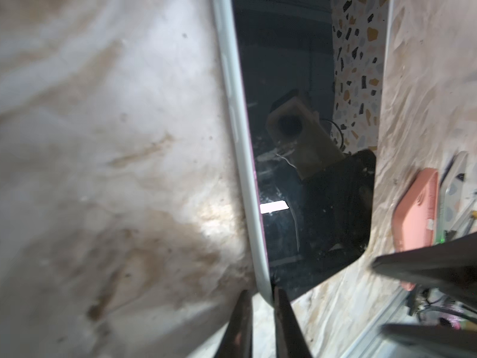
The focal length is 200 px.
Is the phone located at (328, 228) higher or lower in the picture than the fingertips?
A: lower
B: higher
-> B
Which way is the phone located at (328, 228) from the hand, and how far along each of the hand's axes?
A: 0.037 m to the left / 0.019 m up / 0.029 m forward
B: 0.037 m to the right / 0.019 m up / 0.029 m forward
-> B
